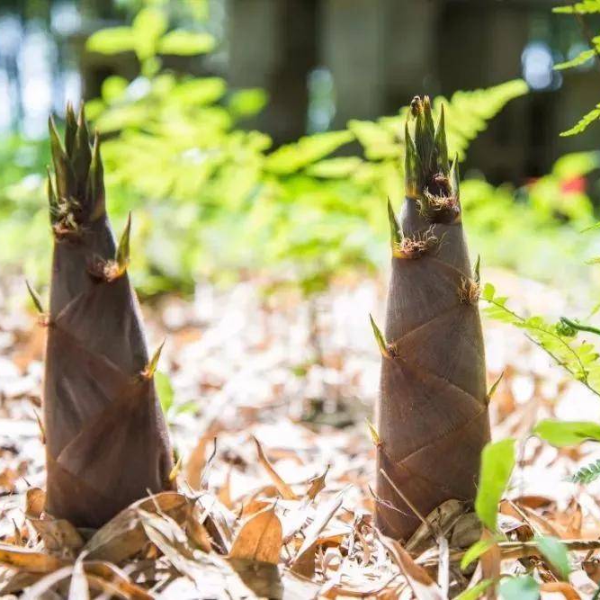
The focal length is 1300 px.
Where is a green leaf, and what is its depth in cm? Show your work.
Pixel: (494, 479)
Endpoints: (485, 525), (503, 440)
Size in the image = sqrt((503 - 485)^2 + (525 - 440)^2) = 87 px
Physical size ≈ 5.8 cm
Distance = focal length * physical size / size in the image = 1300 * 5.8 / 87 = 86.7 cm
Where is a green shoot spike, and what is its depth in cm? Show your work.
Pixel: (96, 183)
Endpoints: (96, 133), (96, 219)
Size in the image = 219 - 133 = 86 px
Physical size ≈ 6.3 cm
Distance = focal length * physical size / size in the image = 1300 * 6.3 / 86 = 95.2 cm
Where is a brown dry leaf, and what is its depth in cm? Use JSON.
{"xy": [10, 555], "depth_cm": 93.9}
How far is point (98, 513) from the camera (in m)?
0.969
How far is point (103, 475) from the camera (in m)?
0.962
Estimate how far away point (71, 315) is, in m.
0.944
